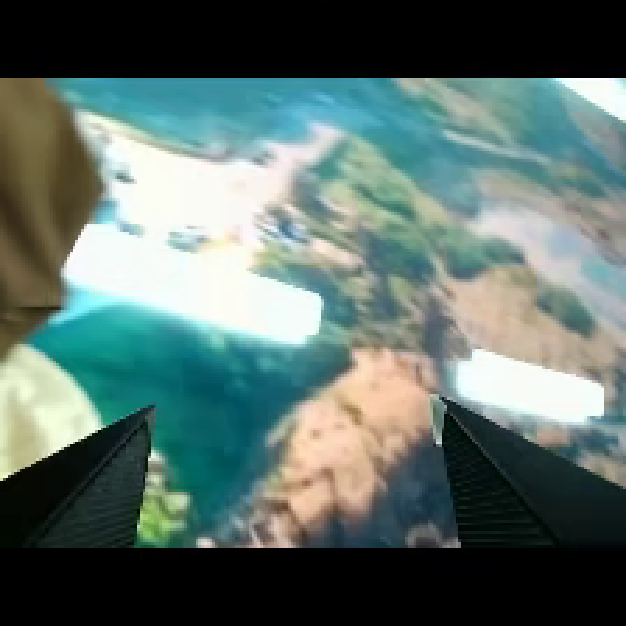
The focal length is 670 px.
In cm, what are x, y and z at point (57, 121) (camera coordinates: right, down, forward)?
(-12.0, -10.4, 34.3)

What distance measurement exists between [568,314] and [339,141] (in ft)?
0.975

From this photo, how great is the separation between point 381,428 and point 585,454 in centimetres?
26.0

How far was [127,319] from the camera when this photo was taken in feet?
1.316

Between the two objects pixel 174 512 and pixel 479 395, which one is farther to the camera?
pixel 479 395

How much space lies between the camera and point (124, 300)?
0.401 m

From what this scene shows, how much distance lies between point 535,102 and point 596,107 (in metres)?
0.100

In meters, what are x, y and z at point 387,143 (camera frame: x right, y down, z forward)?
(0.075, -0.141, 0.527)

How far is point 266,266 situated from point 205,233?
0.050 m

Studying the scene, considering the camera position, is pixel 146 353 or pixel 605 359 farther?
pixel 605 359

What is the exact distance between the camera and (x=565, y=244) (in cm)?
64.6

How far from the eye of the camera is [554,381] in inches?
24.34

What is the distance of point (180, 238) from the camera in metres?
0.424

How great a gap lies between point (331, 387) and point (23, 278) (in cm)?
23.0

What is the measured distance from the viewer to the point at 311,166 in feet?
1.589

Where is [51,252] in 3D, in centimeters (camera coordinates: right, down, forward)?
(-12.0, -3.5, 33.6)

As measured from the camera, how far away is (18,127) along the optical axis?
316 mm

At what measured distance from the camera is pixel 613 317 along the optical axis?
2.238ft

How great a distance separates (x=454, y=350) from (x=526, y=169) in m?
0.200

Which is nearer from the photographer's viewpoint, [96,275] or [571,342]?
[96,275]

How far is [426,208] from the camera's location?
547mm
